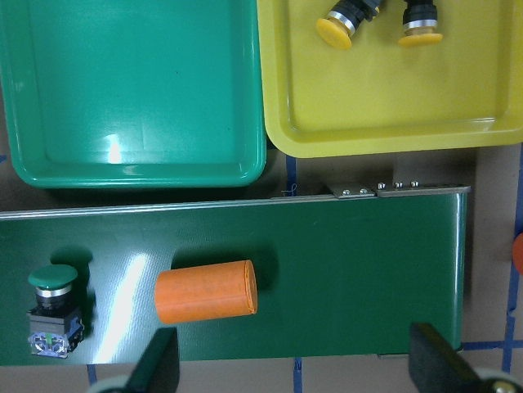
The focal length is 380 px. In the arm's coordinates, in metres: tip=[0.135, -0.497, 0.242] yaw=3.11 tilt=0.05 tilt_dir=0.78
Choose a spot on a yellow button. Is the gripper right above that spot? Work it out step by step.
Yellow button: pixel (329, 30)
Where the gripper would land: (284, 236)
Error right in the image ≈ 0.043 m
Error up in the image ≈ 0.179 m
Image right, in the arm's axes = (cos(yaw), sin(yaw)) = (cos(3.11), sin(3.11)) = (-1.000, 0.032)
Image up, in the arm's axes = (-sin(yaw), cos(yaw)) = (-0.032, -1.000)
Move = error right · image right + error up · image up = 0.043 · (-1.000, 0.032) + 0.179 · (-0.032, -1.000) = (-0.049, -0.178) m
Target = tip + move = (0.135, -0.497) + (-0.049, -0.178) = (0.086, -0.675) m
Distance to move = √((-0.049)² + (-0.178)²) = 0.185 m
Lined up (within 0.02 m)? 0.185 ≥ 0.02, so no
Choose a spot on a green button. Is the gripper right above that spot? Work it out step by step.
Green button: pixel (51, 277)
Where the gripper would land: (284, 236)
Error right in the image ≈ -0.207 m
Error up in the image ≈ -0.033 m
Image right, in the arm's axes = (cos(yaw), sin(yaw)) = (cos(3.11), sin(3.11)) = (-1.000, 0.032)
Image up, in the arm's axes = (-sin(yaw), cos(yaw)) = (-0.032, -1.000)
Move = error right · image right + error up · image up = -0.207 · (-1.000, 0.032) + (-0.033) · (-0.032, -1.000) = (0.208, 0.026) m
Target = tip + move = (0.135, -0.497) + (0.208, 0.026) = (0.343, -0.471) m
Distance to move = √(0.208² + 0.026²) = 0.210 m
Lined up (within 0.02 m)? 0.210 ≥ 0.02, so no
